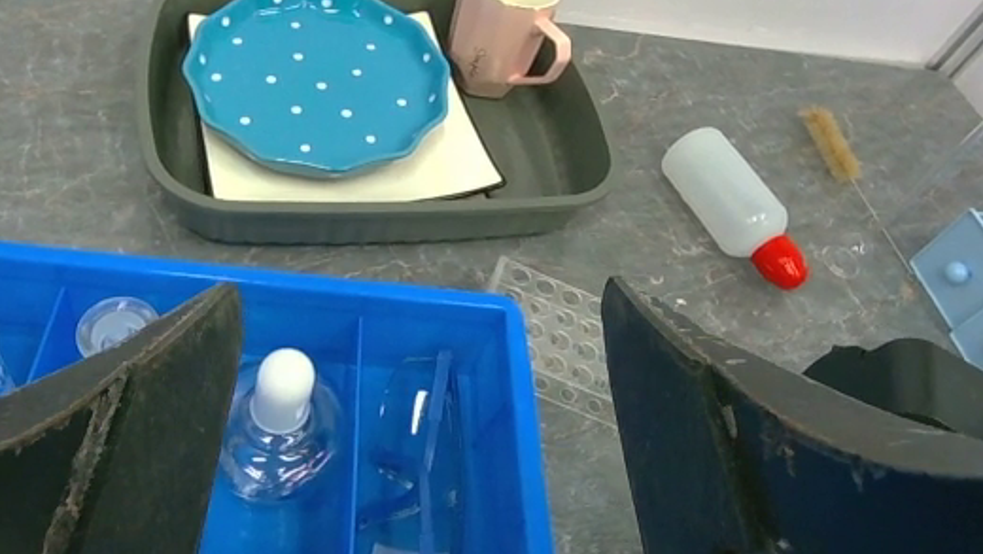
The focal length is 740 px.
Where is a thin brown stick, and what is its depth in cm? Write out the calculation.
Location: (832, 144)
Opposite edges: (811, 106), (851, 181)
Apparent size = √((851 - 811)² + (181 - 106)²) = 85 px
Actual size ≈ 8.8 cm
Distance = focal length × actual size / apparent size = 740 × 8.8 / 85 = 76.6 cm
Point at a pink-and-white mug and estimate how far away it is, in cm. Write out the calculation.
Location: (505, 23)
Opposite edges: (452, 22), (554, 22)
Apparent size = 554 - 452 = 102 px
Actual size ≈ 8.7 cm
Distance = focal length × actual size / apparent size = 740 × 8.7 / 102 = 63.1 cm
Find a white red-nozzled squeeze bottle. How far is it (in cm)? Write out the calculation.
Location: (728, 197)
Opposite edges: (677, 140), (801, 283)
Apparent size = √((801 - 677)² + (283 - 140)²) = 189 px
Actual size ≈ 15.1 cm
Distance = focal length × actual size / apparent size = 740 × 15.1 / 189 = 59.1 cm
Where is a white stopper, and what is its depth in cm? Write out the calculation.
Location: (275, 418)
Opposite edges: (255, 387), (310, 395)
Apparent size = √((310 - 255)² + (395 - 387)²) = 56 px
Actual size ≈ 2.6 cm
Distance = focal length × actual size / apparent size = 740 × 2.6 / 56 = 34.4 cm
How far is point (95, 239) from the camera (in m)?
0.498
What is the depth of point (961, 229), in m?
0.617
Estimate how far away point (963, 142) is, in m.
0.817
